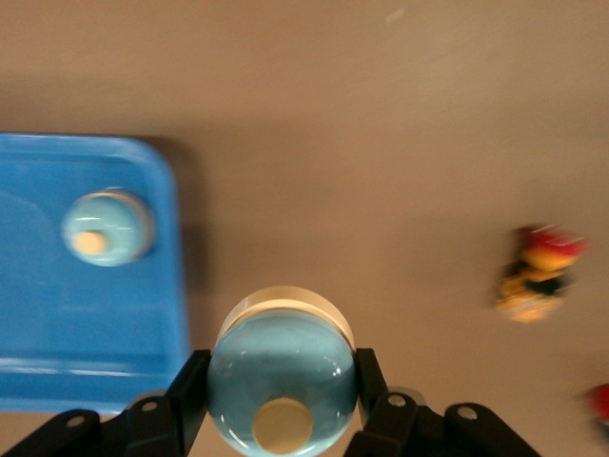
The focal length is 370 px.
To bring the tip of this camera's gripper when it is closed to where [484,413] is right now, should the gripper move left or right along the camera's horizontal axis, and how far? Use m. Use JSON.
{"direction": "right", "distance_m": 0.061}

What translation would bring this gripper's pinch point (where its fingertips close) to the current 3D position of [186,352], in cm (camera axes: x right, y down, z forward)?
(-9.8, 5.0, 16.5)

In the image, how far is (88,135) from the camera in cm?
29.5

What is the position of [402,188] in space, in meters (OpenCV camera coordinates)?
(0.079, -0.035, 0.307)

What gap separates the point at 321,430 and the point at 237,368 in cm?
3.6

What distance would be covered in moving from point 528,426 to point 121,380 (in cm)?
42.4

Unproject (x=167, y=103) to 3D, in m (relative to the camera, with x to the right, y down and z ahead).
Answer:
(-0.109, -0.099, 0.287)

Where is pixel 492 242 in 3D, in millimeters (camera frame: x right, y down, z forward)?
(163, 11, 321)

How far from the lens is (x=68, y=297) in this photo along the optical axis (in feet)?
1.122

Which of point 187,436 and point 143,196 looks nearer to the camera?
point 187,436

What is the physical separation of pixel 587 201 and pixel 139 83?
378mm

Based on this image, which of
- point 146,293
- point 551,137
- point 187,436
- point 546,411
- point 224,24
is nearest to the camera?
point 187,436

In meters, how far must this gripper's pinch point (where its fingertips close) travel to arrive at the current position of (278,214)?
0.169

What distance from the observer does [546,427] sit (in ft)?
1.265

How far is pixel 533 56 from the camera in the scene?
0.273 meters

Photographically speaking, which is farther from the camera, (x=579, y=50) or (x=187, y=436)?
(x=579, y=50)

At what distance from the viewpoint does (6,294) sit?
1.123ft

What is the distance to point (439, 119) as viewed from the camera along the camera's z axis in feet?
0.946

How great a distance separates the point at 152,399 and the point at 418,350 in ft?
0.975

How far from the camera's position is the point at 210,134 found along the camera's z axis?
295mm

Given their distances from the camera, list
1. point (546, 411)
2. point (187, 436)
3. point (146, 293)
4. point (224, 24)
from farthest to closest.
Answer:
point (546, 411) > point (146, 293) > point (224, 24) > point (187, 436)

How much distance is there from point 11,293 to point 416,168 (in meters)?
0.385

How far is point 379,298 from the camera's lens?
34.0 centimetres

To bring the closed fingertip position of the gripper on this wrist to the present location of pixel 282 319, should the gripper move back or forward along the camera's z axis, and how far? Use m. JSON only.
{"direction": "back", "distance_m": 0.027}

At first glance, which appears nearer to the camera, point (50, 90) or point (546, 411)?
point (50, 90)

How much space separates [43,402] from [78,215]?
8.13 inches

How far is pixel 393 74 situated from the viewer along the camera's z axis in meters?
0.278
